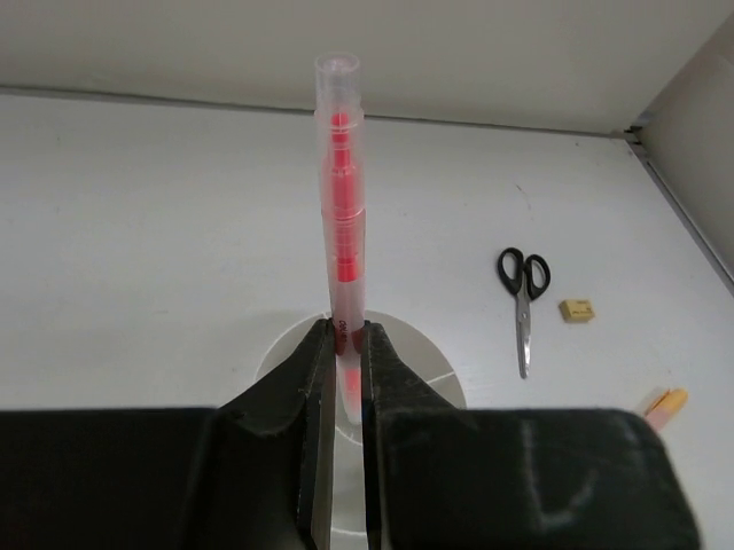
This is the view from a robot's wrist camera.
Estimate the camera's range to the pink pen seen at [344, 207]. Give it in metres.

That's 0.095 m.

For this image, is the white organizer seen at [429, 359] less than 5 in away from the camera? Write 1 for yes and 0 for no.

0

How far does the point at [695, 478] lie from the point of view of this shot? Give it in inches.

About 16.8 in from the camera.

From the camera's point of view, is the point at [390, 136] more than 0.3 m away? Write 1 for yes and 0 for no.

1

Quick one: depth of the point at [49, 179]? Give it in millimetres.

428 mm from the camera.

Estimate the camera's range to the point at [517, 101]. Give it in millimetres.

About 649 mm from the camera.

